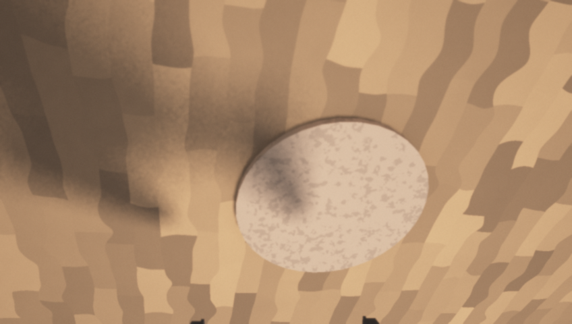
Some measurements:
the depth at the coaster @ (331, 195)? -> 172 mm
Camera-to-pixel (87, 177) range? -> 155 mm
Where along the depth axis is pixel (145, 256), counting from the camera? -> 187 mm
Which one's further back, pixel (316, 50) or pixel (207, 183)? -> pixel (207, 183)
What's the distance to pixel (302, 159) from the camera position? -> 158 mm
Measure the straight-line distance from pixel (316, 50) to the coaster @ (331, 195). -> 72 mm
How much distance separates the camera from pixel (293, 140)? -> 151 mm
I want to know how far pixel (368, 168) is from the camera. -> 165 mm
